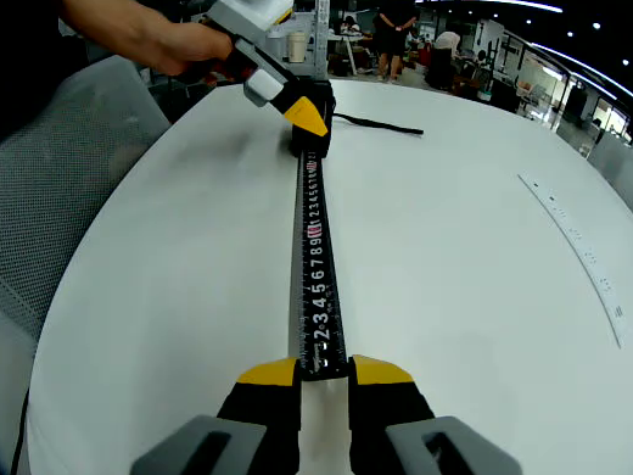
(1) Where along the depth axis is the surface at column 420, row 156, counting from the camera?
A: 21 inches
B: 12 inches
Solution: B
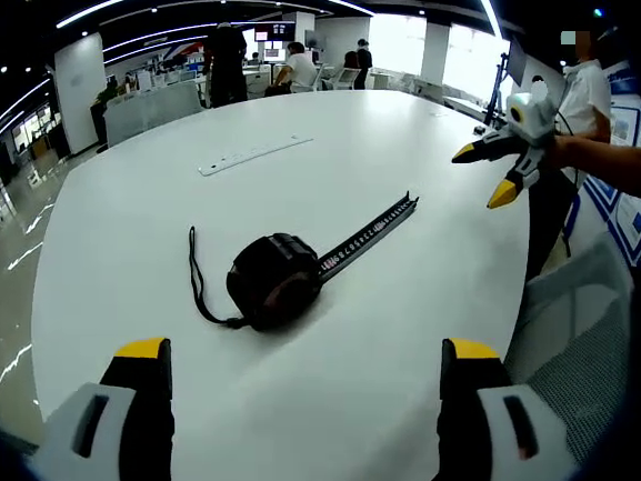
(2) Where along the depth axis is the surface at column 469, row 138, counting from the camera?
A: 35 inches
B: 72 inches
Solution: A
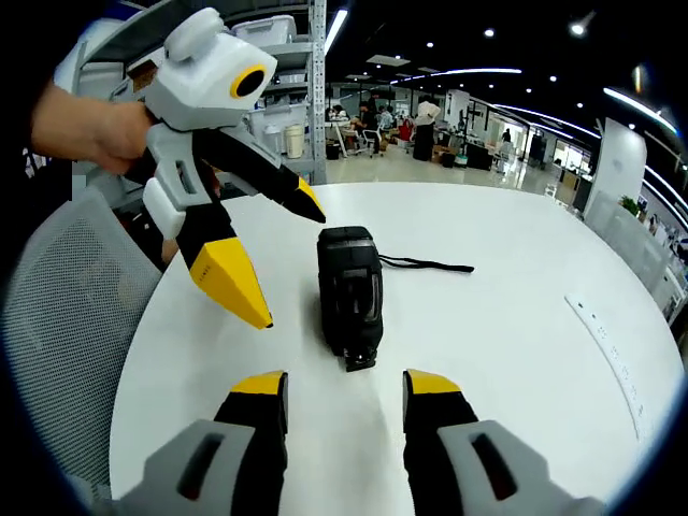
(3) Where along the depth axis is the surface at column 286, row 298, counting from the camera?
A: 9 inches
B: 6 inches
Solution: A
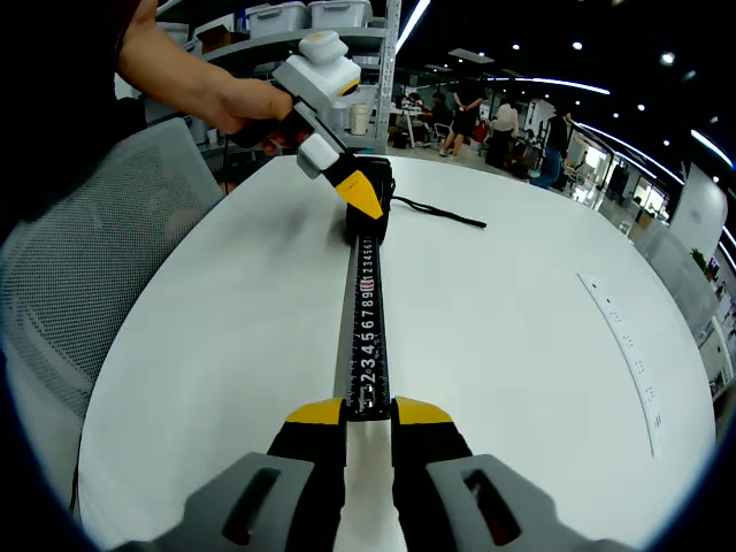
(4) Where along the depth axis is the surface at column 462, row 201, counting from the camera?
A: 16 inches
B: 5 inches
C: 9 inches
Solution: A
